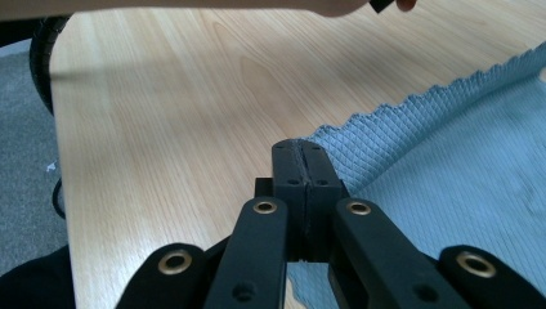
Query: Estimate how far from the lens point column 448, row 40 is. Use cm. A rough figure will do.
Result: 25 cm
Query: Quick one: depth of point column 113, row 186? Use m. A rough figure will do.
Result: 0.16 m
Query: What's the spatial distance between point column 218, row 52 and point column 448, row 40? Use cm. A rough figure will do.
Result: 20 cm
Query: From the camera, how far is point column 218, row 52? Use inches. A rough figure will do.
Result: 9 in
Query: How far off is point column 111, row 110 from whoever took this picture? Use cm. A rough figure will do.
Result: 19 cm
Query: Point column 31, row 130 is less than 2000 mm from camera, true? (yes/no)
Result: yes
